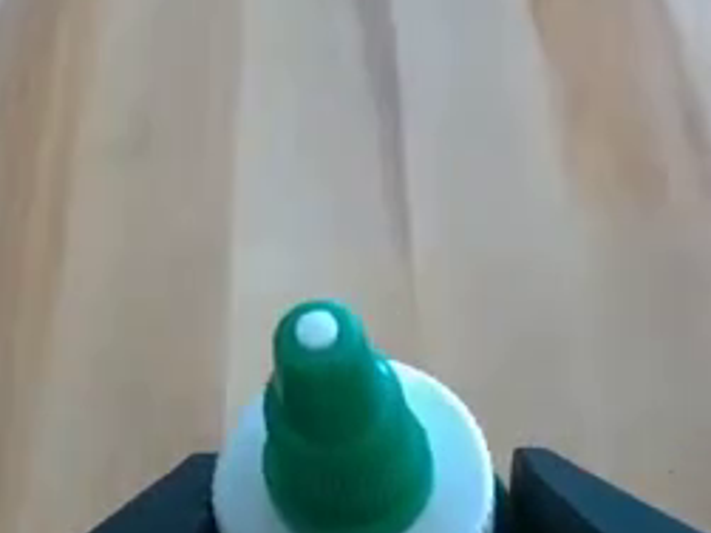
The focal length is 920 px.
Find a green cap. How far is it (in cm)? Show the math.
Position in the image: (347, 452)
Endpoints: (267, 425), (420, 425)
Size in pixels = 420 - 267 = 153 px
Actual size ~ 1.4 cm
Distance = focal length * actual size / size in pixels = 920 * 1.4 / 153 = 8.4 cm
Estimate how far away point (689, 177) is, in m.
0.250
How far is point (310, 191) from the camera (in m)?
0.248
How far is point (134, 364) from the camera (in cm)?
21.9
